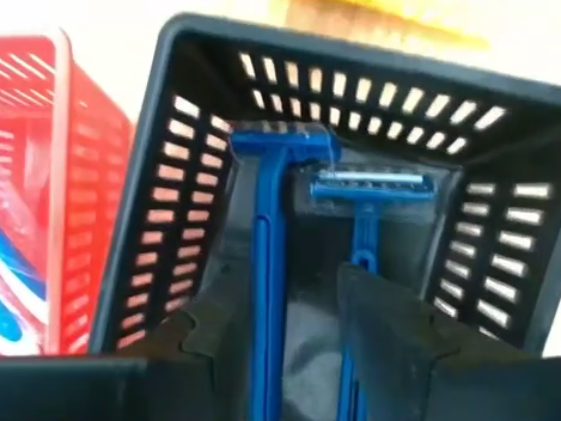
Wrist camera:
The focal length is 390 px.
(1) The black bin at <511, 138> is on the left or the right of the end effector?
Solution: right
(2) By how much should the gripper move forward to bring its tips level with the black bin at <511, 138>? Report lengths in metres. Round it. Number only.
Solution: 0.01
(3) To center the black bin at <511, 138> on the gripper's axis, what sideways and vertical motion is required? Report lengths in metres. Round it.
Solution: 0.06 to the right; 0.04 up
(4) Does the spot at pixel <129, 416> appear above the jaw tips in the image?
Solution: no
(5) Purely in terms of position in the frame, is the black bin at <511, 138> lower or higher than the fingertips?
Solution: higher
